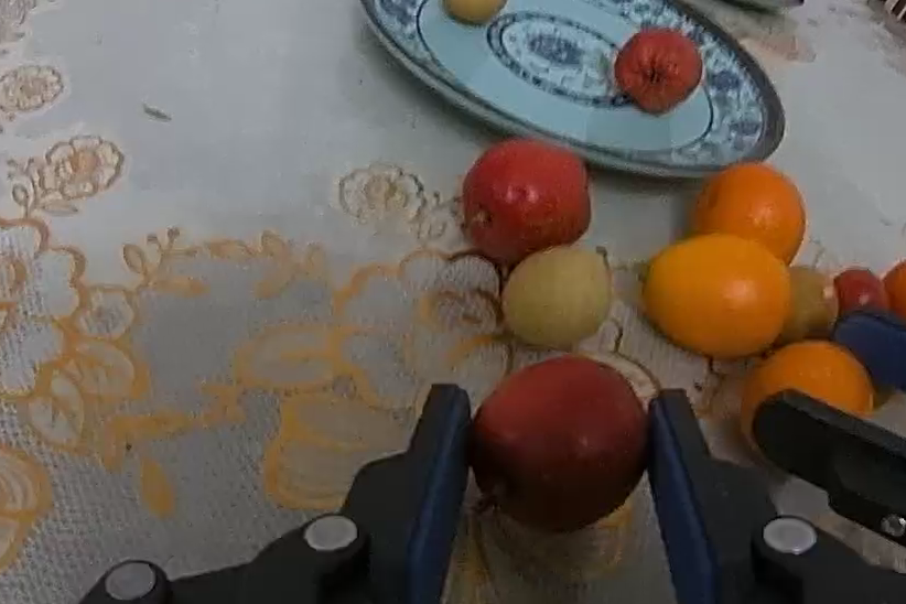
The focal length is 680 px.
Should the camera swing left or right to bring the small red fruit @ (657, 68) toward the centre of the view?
right
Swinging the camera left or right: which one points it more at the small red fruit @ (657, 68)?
right
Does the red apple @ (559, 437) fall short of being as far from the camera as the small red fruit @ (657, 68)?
yes
